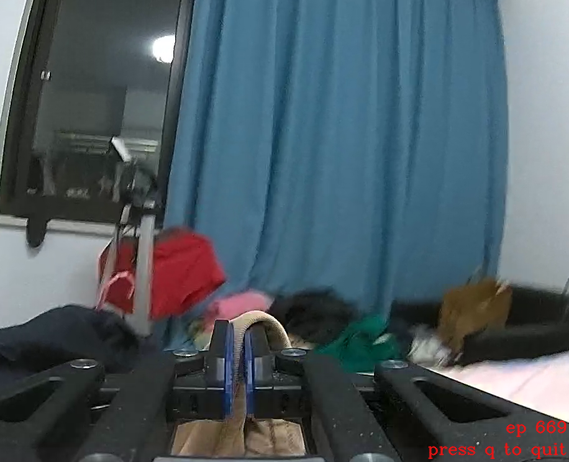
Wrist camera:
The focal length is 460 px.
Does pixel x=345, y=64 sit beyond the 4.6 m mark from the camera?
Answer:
no
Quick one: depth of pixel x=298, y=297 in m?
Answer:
Close to 1.67 m.
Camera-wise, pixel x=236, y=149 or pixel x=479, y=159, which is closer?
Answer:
Pixel x=236, y=149 is in front.
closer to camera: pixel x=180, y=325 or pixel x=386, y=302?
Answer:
Going with pixel x=180, y=325.
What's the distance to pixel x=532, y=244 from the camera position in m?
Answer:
Maybe 2.00 m.
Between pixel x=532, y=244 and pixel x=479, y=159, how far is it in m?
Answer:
approx 0.49 m
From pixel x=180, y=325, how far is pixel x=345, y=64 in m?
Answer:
I'd say 1.26 m.
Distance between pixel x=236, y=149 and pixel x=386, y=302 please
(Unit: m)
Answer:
Approximately 0.90 m.
